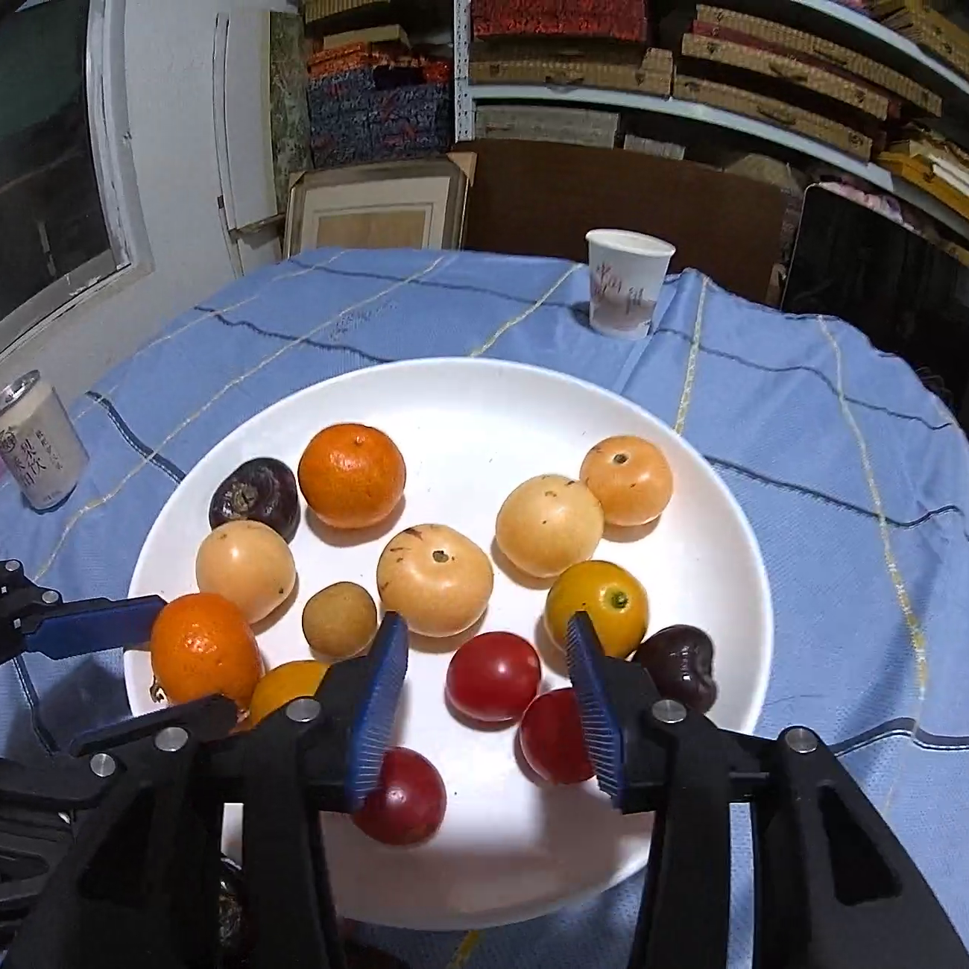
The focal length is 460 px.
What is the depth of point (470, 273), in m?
0.461
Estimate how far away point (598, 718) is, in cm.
8.5
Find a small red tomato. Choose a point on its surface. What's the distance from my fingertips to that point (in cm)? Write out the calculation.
Where the fingertips would meet: at (492, 635), depth ≈ 12.9 cm
Small red tomato: at (493, 677), depth ≈ 13.4 cm
Forward = object depth − fingertip depth = 13.4 − 12.9 = 0.5 cm
Right of the fingertips ≈ 0.0 cm
Down from the fingertips ≈ 1.5 cm
Total distance = √(forward² + right² + down²) = √(0.5² + 0.0² + 1.5²) = 1.6 cm
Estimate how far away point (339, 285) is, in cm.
45.5
